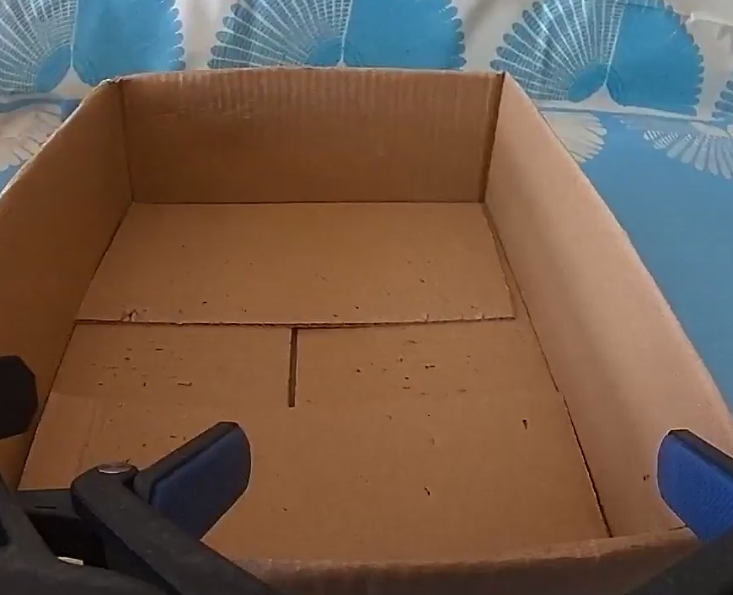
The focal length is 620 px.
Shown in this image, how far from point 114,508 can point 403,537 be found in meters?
0.191

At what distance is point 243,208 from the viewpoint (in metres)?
0.445

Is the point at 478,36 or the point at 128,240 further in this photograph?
the point at 478,36

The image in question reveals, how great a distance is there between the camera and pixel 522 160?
36.2cm

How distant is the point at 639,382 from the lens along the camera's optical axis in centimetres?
21.9

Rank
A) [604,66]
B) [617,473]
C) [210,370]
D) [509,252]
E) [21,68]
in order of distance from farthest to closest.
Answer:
[604,66], [21,68], [509,252], [210,370], [617,473]

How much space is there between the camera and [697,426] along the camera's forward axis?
0.579ft

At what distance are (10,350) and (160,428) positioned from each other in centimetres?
8.5

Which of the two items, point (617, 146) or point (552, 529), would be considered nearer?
point (552, 529)

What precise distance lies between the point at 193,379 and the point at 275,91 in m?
0.196

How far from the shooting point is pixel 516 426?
0.965 ft

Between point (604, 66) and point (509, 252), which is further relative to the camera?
point (604, 66)

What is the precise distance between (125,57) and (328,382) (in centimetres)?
47.2

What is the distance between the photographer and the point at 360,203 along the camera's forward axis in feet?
1.480

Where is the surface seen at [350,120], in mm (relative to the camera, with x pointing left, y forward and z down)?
(12, 411, -118)

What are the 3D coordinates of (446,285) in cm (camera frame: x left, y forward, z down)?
(-4.8, 37.8, -0.7)

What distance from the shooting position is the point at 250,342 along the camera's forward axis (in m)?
0.344

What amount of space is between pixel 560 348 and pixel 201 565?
0.851 feet

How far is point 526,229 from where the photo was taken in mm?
357

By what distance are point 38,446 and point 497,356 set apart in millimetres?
244

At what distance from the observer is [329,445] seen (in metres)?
0.291

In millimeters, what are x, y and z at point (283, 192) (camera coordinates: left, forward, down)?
(60, 446, -75)

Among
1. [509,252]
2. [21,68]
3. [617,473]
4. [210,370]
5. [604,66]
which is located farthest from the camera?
[604,66]
